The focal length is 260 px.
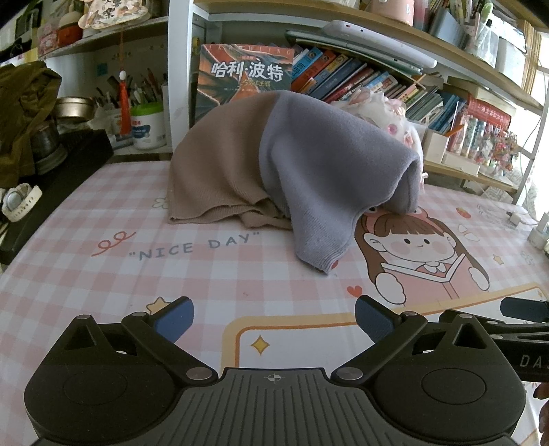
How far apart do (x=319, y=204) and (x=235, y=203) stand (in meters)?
0.10

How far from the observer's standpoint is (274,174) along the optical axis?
1.011ft

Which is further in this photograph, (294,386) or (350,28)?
(350,28)

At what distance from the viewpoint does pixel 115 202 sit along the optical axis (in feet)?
1.10

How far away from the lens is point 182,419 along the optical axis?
0.04m

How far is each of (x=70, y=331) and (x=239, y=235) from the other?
23.9 centimetres

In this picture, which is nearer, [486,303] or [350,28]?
[486,303]

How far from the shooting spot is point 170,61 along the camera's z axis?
0.34m

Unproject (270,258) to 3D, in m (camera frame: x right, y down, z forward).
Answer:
(-0.005, 0.023, 0.274)

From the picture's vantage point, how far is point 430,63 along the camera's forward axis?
12.84 inches

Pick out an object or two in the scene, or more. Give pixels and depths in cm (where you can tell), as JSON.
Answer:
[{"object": "pink checked desk mat", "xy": [192, 274], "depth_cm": 24.5}, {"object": "beige knit garment", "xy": [220, 172], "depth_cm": 31.6}, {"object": "watch", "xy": [17, 202]}, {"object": "grey knit garment", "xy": [319, 178], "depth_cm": 29.1}]

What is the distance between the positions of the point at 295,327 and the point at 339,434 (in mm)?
175

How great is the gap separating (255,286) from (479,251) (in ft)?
1.17

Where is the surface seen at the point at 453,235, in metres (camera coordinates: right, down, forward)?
(0.289, -0.003, 0.343)

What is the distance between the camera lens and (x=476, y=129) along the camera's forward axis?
468mm

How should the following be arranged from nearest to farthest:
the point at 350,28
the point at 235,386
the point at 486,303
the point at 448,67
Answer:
1. the point at 235,386
2. the point at 486,303
3. the point at 350,28
4. the point at 448,67

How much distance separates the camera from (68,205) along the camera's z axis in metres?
0.32

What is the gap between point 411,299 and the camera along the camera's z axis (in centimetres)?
23.9
